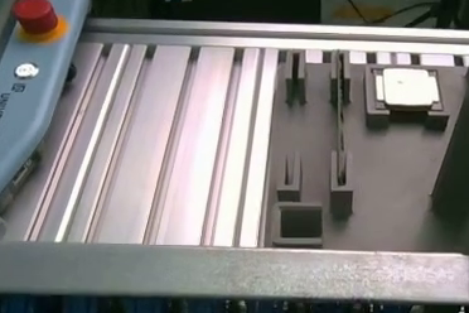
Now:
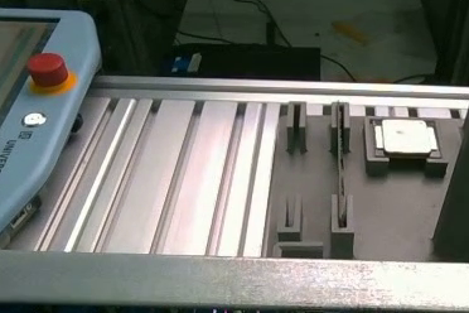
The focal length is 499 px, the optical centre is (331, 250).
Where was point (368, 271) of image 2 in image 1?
[363, 262]
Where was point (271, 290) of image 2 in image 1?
[270, 282]
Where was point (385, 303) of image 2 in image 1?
[378, 294]
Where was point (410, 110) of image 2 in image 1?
[412, 56]
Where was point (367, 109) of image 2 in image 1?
[368, 55]
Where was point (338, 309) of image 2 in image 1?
[334, 300]
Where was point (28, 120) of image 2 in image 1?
[20, 71]
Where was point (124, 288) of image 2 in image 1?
[130, 279]
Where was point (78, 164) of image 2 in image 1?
[75, 115]
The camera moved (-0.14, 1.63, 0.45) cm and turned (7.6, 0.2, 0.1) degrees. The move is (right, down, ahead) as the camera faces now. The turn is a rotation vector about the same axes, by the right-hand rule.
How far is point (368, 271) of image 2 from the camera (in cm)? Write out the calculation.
Match in image 1: (363, 262)
Lens distortion: small
With the camera's turn undone = (363, 262) rotated by (-7.6, -0.2, -0.1) degrees = (362, 329)
Disparity in y = 329 - 271 = 58 px
Pixels from centre = 329 - 250 = 79 px
Depth = (focal length * move down - pixels from centre * move ahead) / disparity = (499 * 1.63 - 79 * 0.45) / 58 = (813.37 - 35.55) / 58 = 777.82 / 58 = 13.4 cm
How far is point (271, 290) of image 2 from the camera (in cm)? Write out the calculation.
Match in image 1: (270, 282)
Lens distortion: small
With the camera's turn undone = (270, 282) rotated by (-7.6, -0.2, -0.1) degrees = (267, 350)
Disparity in y = 350 - 290 = 60 px
Pixels from centre = 350 - 250 = 100 px
Depth = (focal length * move down - pixels from centre * move ahead) / disparity = (499 * 1.63 - 100 * 0.45) / 60 = (813.37 - 45) / 60 = 768.37 / 60 = 12.8 cm
